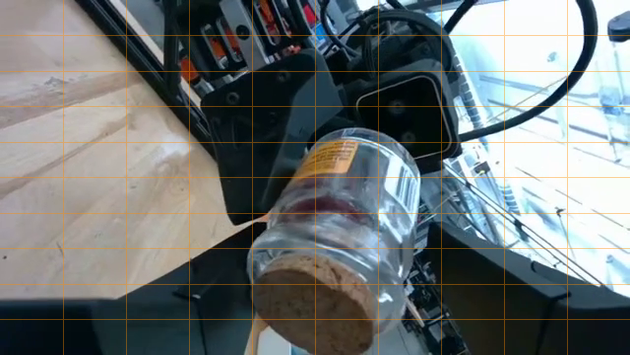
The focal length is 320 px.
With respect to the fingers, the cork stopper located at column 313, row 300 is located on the left.
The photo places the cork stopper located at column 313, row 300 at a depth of 6.6cm.
